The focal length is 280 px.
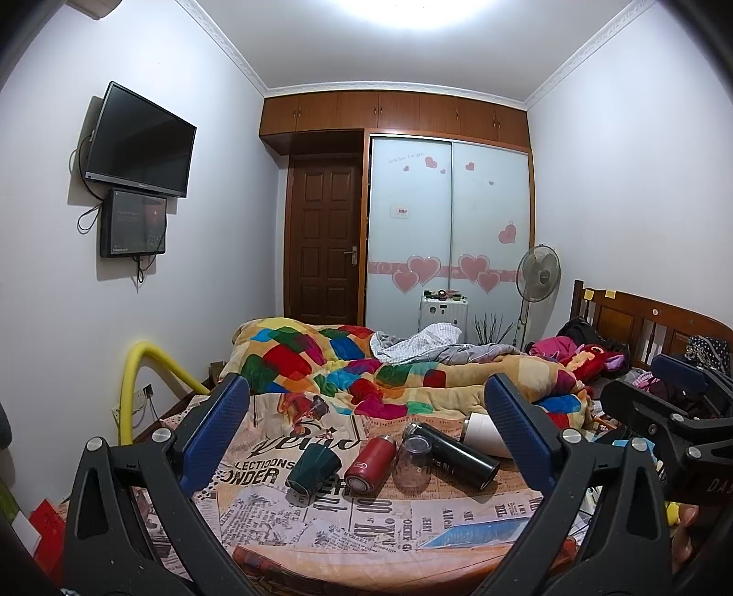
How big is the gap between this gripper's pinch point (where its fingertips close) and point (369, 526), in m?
0.387

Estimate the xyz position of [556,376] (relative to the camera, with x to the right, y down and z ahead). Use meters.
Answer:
(0.657, 0.282, 0.794)

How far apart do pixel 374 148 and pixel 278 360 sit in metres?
2.029

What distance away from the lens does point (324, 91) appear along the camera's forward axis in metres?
2.120

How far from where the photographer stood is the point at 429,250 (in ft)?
7.651

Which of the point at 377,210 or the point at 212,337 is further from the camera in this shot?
the point at 377,210

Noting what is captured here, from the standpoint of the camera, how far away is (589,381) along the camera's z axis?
0.912 metres

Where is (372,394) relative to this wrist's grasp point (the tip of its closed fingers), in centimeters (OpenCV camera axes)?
(1.5, 27.8, 72.3)

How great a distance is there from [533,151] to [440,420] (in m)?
2.560

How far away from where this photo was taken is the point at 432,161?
221.1cm

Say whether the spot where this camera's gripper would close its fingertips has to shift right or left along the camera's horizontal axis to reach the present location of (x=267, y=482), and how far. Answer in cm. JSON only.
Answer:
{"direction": "left", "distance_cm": 18.4}

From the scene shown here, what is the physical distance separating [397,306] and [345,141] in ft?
5.490

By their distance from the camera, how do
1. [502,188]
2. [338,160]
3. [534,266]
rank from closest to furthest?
[534,266] → [502,188] → [338,160]

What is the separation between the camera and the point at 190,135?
46.42 inches

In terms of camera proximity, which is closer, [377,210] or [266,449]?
[266,449]

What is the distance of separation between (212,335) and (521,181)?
9.446ft

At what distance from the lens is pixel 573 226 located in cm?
159.3

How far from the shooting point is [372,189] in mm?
2293

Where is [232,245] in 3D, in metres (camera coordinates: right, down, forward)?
(-1.085, -0.398, 2.056)

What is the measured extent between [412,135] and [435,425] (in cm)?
227.9

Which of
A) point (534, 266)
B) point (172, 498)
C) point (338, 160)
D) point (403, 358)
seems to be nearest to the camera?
point (172, 498)

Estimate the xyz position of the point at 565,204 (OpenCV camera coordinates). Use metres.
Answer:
(1.503, -0.695, 1.676)

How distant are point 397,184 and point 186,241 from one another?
1.706 m

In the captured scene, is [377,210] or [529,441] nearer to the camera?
[529,441]

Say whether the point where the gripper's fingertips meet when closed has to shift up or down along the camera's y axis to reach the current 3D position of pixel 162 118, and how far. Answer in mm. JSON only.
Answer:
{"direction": "up", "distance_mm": 927}

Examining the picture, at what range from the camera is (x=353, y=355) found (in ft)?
4.040

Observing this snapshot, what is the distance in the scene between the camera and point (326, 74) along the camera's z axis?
192.8 centimetres
